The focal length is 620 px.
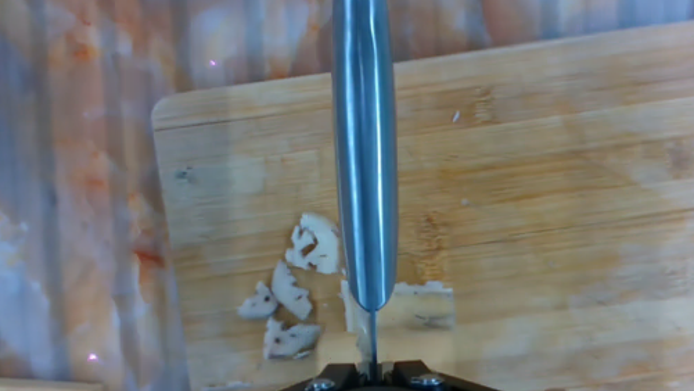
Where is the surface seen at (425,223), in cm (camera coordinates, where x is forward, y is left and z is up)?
(32.2, -4.1, -1.5)

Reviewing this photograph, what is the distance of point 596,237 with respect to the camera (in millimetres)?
314

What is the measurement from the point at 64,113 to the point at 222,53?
0.094 m

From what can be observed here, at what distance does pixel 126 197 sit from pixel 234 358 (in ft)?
0.352

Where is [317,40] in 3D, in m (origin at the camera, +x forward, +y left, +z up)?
(0.342, 0.016, 0.084)

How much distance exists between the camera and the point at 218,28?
0.347 meters

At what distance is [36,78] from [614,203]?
31.7 centimetres

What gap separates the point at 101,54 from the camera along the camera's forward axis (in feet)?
1.159

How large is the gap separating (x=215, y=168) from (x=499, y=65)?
15.6cm

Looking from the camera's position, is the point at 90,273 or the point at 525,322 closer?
the point at 525,322

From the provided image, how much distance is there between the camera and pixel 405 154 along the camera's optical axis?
0.322 m

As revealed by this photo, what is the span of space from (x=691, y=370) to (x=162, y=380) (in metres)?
0.284

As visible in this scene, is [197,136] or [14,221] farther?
[14,221]

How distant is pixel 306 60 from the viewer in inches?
13.49

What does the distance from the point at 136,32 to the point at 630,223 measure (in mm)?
282

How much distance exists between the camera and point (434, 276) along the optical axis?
0.323 m

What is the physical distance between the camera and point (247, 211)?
331 mm

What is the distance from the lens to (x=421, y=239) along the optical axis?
323 mm

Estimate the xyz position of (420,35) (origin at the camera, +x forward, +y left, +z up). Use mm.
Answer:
(336, -40, 86)

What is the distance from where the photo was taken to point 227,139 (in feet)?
1.086
